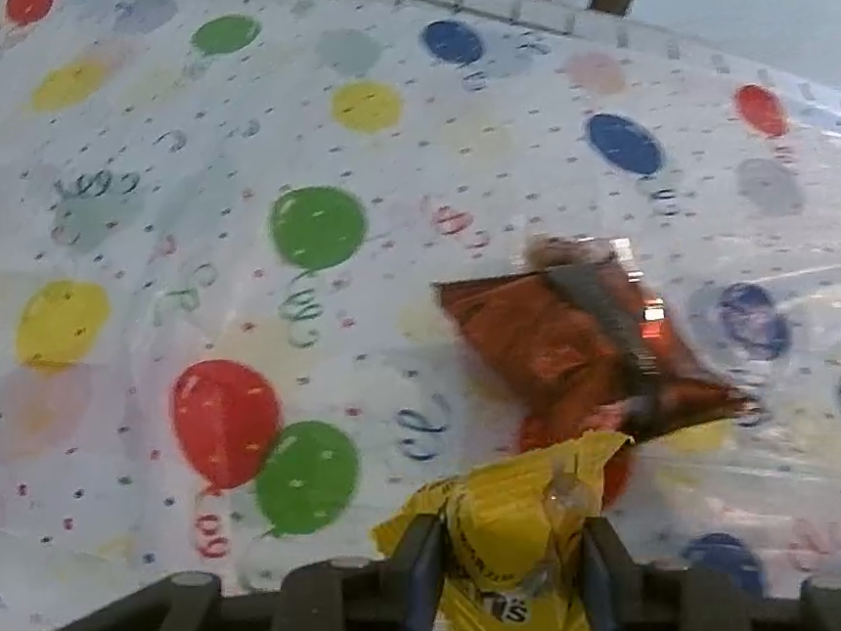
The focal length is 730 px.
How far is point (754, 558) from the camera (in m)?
0.256
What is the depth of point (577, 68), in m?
0.427
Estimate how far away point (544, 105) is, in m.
0.395
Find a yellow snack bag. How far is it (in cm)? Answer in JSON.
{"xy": [517, 515], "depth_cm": 13.4}
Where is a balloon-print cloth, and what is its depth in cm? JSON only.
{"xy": [120, 325], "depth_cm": 24.8}
